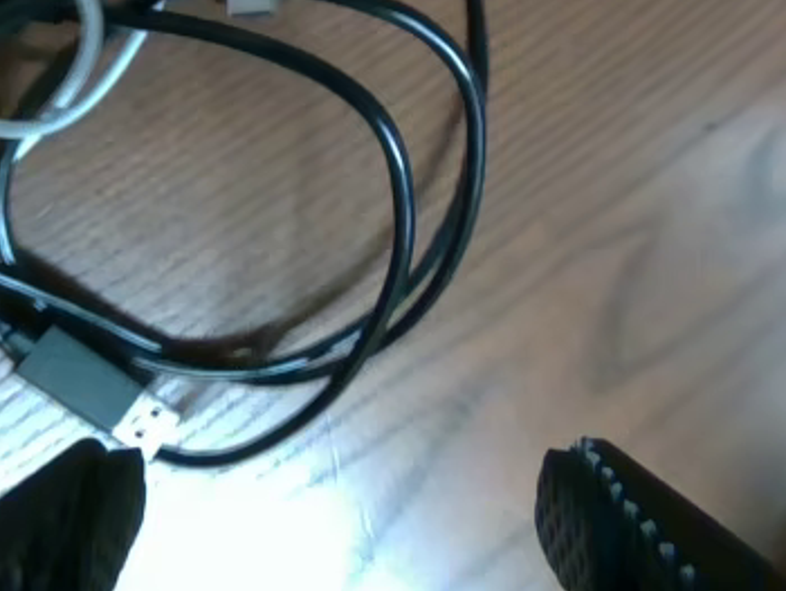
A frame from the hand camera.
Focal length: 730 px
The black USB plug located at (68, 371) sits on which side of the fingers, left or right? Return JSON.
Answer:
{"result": "left"}
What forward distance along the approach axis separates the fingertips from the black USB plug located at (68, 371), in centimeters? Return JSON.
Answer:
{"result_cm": 6.5}
